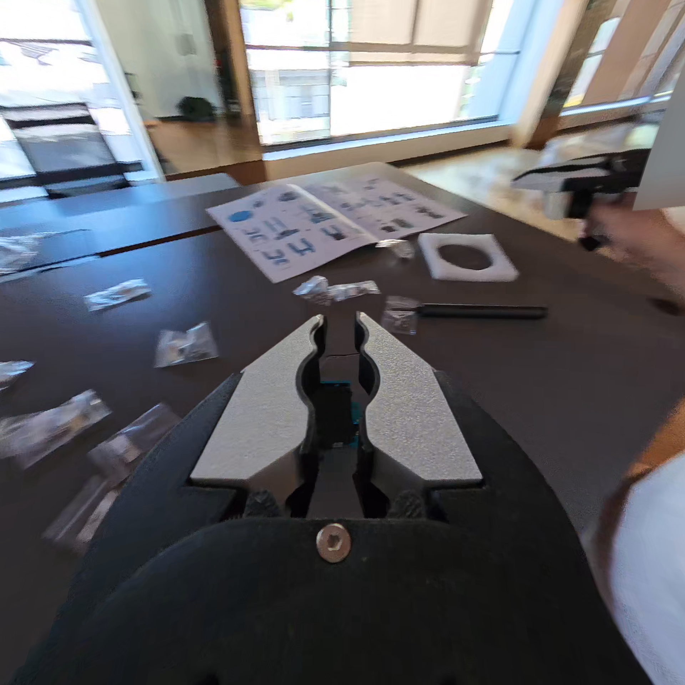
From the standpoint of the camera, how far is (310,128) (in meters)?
3.491

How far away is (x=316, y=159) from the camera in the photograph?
11.093ft

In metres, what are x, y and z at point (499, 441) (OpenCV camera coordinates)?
(0.039, 0.025, 0.072)

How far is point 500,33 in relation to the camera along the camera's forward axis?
162.85 inches

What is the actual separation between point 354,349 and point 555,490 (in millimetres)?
209

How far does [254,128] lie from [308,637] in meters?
3.363

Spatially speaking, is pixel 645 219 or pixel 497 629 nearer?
pixel 497 629

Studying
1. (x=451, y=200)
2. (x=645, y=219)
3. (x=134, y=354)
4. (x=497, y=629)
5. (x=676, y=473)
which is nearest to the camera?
(x=497, y=629)

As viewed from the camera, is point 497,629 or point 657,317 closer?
point 497,629

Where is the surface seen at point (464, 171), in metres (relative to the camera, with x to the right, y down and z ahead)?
(1.749, -2.461, 4.126)

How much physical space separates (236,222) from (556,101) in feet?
22.406

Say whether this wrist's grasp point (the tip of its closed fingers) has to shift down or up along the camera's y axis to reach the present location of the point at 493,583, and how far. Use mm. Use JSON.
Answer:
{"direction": "down", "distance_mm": 52}

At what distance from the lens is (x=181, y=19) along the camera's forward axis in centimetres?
202.1

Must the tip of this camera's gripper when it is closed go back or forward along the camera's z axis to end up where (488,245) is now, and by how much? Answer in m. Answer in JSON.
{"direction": "forward", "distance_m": 0.309}

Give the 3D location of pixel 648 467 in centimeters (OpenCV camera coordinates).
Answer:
(25.9, 10.6, 24.4)

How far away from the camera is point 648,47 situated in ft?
16.038

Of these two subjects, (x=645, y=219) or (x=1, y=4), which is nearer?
(x=645, y=219)

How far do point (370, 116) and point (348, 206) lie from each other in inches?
167.04

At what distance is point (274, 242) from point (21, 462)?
38.3cm

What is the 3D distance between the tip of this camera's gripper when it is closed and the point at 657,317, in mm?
461

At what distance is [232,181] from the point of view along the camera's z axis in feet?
5.688

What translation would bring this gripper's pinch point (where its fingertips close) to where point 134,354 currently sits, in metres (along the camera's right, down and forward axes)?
(-0.219, 0.027, 0.151)

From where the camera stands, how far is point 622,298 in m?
0.396

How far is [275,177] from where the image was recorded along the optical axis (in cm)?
322.6

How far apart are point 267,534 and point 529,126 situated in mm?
6843

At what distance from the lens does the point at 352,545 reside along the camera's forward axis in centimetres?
5.0

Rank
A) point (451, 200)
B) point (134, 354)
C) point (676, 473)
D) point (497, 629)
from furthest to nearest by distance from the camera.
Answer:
1. point (451, 200)
2. point (134, 354)
3. point (676, 473)
4. point (497, 629)
